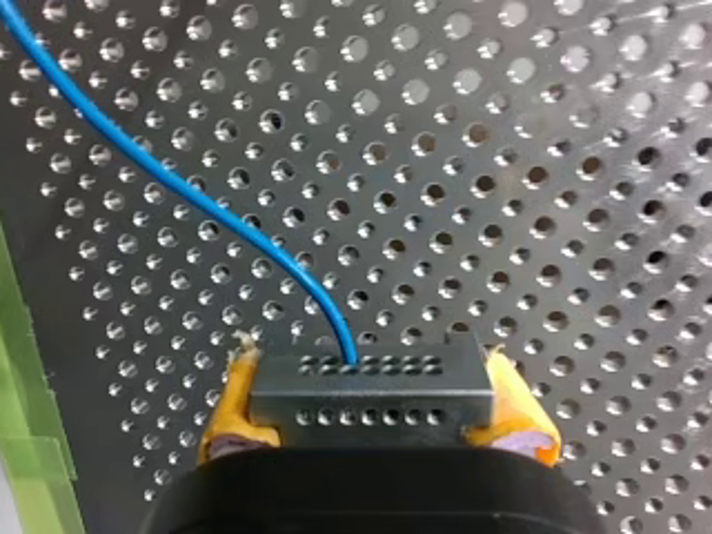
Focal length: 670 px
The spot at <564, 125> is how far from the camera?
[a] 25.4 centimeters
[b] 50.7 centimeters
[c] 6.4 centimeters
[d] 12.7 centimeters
a

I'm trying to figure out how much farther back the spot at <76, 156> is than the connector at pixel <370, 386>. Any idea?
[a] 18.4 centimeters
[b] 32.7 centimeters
a

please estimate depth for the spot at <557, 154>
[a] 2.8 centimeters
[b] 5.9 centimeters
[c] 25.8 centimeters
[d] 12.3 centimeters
c

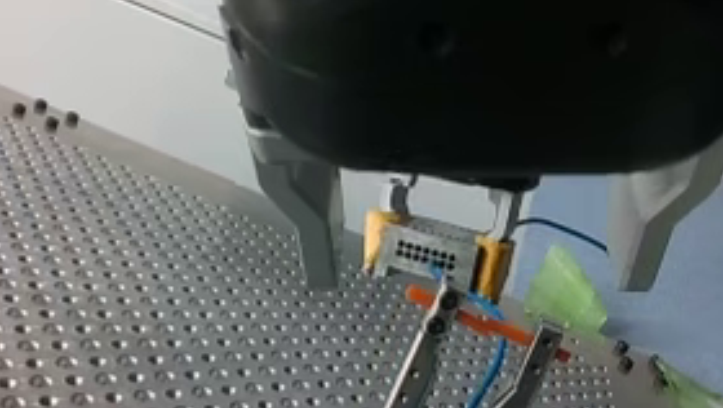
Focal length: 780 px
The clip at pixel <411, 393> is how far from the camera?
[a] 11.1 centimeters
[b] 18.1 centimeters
b

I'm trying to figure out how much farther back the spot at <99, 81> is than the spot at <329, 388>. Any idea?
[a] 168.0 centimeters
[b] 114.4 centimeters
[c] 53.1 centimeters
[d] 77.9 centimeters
d

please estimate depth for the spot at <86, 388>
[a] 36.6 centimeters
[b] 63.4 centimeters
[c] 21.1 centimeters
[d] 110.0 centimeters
a

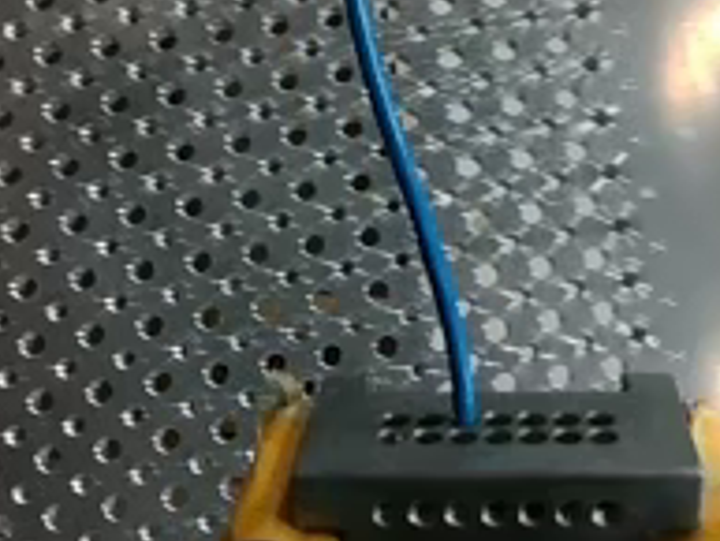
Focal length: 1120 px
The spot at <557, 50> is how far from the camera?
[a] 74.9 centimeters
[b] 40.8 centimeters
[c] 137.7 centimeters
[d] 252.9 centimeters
b

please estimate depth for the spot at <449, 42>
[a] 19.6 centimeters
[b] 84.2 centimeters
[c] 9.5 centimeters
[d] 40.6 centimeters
d

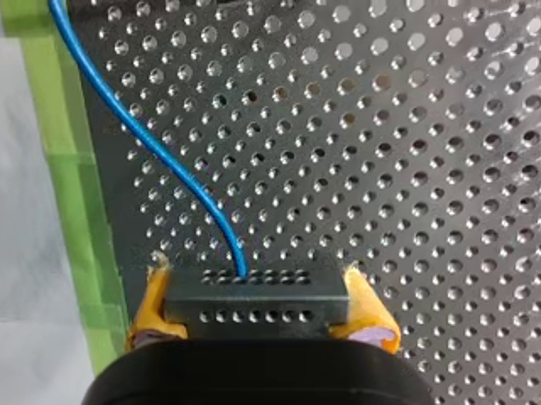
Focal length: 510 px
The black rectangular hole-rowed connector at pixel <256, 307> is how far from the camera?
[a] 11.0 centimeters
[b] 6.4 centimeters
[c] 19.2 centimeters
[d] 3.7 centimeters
a

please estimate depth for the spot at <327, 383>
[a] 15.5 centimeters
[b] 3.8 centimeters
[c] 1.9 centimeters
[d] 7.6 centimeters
d

